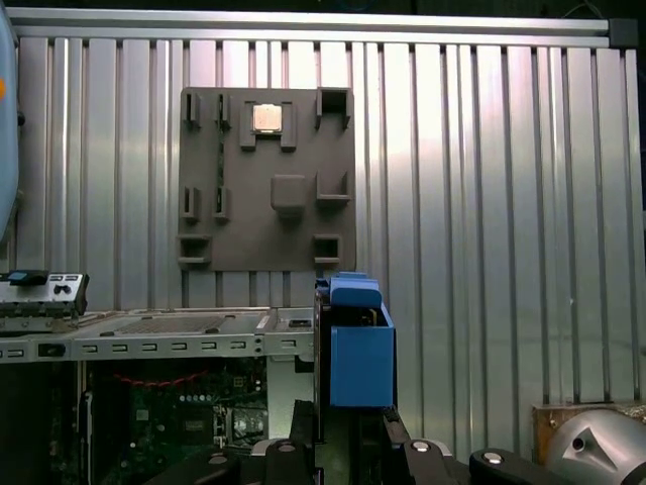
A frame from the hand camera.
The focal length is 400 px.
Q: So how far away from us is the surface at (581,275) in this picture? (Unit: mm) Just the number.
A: 496
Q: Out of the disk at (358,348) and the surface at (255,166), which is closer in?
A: disk at (358,348)
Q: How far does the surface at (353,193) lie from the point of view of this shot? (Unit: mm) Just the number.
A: 478
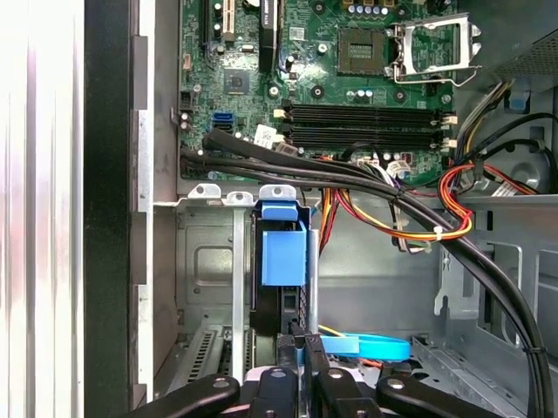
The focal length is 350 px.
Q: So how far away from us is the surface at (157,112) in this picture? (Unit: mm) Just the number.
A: 244
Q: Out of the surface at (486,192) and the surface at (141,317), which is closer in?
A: surface at (141,317)
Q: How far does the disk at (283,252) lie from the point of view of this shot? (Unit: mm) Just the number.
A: 164
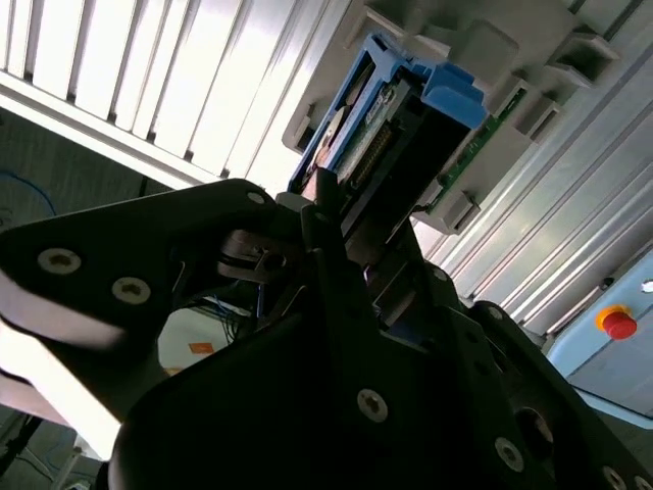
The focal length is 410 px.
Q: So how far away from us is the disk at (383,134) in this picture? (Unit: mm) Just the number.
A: 138
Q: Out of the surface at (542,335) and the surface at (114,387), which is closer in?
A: surface at (114,387)
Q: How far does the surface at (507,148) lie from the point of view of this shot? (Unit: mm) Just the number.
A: 379
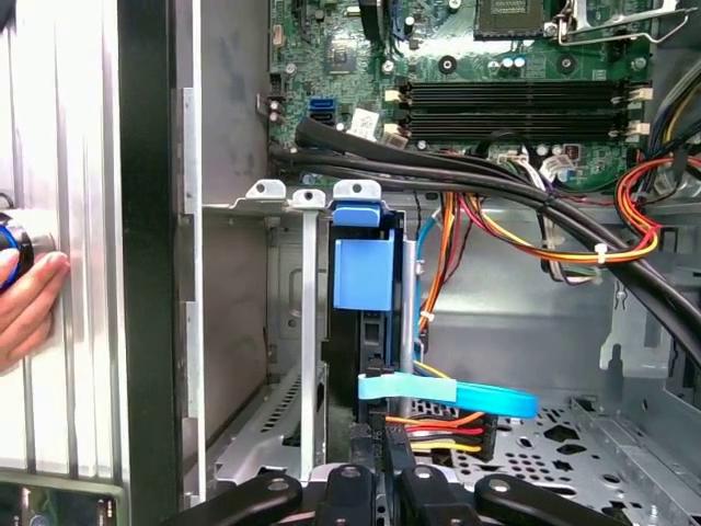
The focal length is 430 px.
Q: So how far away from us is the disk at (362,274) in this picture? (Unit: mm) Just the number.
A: 160
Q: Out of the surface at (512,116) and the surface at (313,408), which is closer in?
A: surface at (313,408)
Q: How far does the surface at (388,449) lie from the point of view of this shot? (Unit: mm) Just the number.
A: 134
